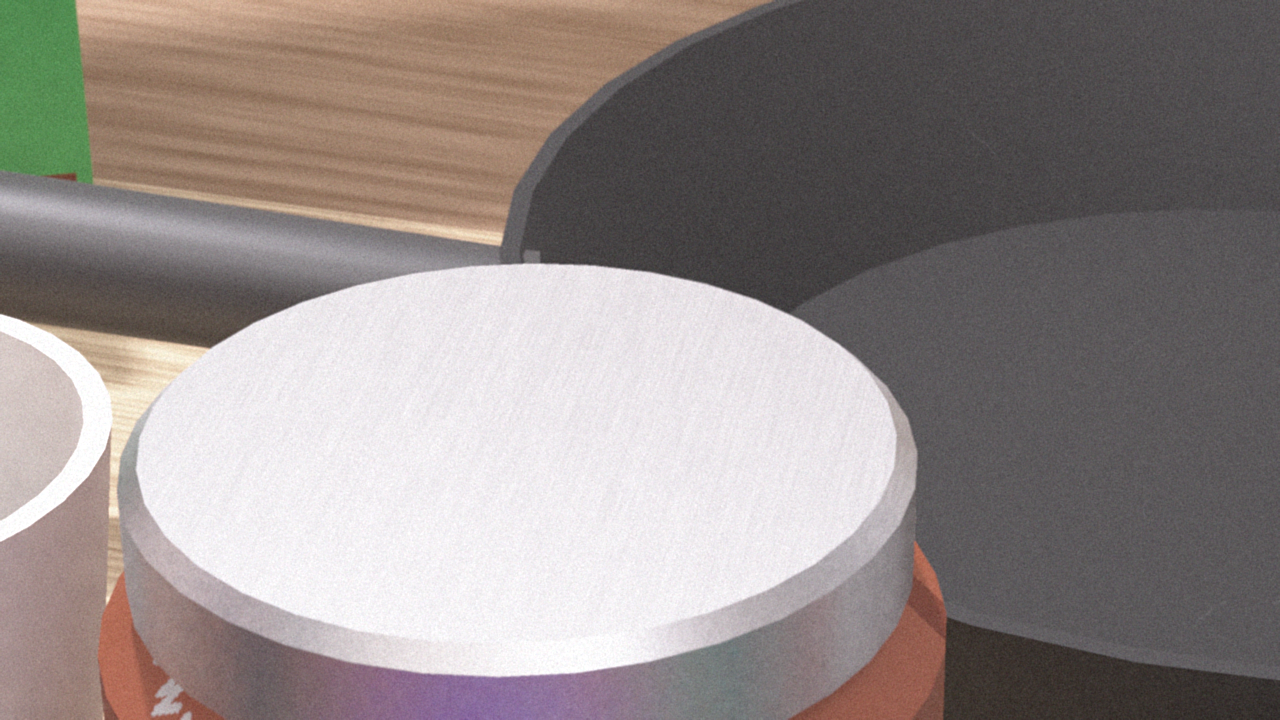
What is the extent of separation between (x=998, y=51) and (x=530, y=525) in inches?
12.55

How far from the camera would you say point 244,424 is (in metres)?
0.34

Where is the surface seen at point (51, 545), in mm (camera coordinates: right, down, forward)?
(-62, 20, 374)

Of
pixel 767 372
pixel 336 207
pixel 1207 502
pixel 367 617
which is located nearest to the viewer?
pixel 367 617

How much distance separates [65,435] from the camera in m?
0.40

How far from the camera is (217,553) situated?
0.32 metres

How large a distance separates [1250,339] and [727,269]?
87mm

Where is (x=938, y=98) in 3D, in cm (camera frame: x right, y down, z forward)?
(5.2, -4.6, 61.8)

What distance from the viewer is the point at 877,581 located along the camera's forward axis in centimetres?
32.1

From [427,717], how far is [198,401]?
5.1cm

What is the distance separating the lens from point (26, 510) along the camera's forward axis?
0.37m

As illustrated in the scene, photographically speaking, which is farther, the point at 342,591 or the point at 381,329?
the point at 381,329

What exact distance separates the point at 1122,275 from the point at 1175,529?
83 mm

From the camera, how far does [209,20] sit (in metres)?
0.72

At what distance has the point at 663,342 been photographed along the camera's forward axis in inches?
13.79

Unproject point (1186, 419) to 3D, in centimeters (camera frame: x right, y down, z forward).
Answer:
(8.7, 0.9, 56.1)

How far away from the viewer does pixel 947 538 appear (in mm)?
530

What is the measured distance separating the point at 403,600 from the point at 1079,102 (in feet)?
1.11

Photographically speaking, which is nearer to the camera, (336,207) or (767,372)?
(767,372)

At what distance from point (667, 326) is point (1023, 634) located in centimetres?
9.8

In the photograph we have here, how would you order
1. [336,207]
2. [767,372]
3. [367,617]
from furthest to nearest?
[336,207] > [767,372] > [367,617]

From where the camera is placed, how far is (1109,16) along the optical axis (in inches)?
24.68
